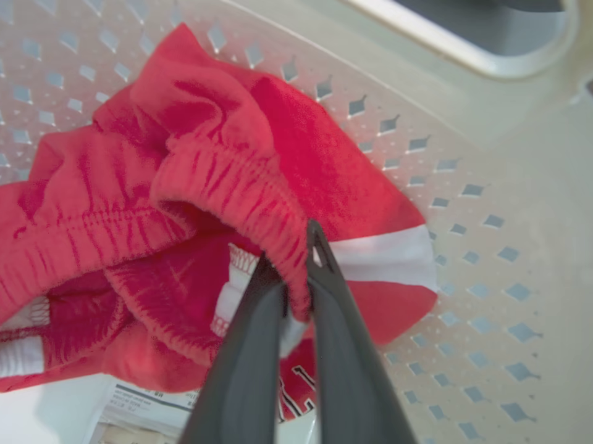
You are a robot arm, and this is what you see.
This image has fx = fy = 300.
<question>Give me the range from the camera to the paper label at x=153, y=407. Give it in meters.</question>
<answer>Somewhere near 0.147 meters.</answer>
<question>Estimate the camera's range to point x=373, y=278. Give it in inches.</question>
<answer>It's about 5.0 inches away.</answer>
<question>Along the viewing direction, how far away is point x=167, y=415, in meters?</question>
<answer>Its depth is about 0.148 meters.</answer>
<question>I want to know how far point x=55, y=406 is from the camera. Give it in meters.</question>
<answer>Close to 0.144 meters.</answer>
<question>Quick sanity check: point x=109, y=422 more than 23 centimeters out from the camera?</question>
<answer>nope</answer>
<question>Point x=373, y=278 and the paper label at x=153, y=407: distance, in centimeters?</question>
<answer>~12.5 centimeters</answer>
